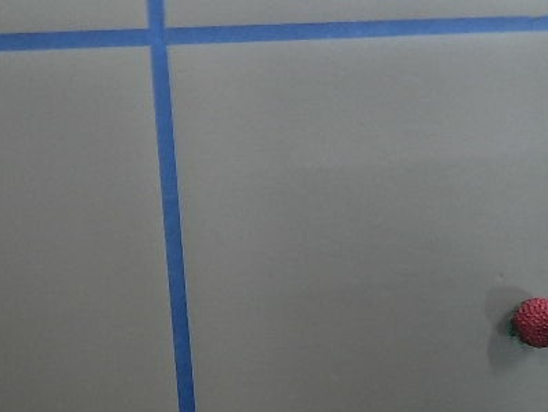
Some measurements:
In this image, the depth of pixel 74,87 is roughly 36.9 centimeters.
In this image, the depth of pixel 21,378 is roughly 36.5 centimeters.
In this image, the depth of pixel 312,203 is roughly 39.1 centimeters.
In this image, the depth of pixel 349,279 is roughly 39.4 centimeters.
In this image, the depth of pixel 409,198 is roughly 40.0 centimeters.
In this image, the depth of pixel 184,346 is roughly 37.9 centimeters.
The distance between the lens and pixel 466,241 is 40.6 centimeters.
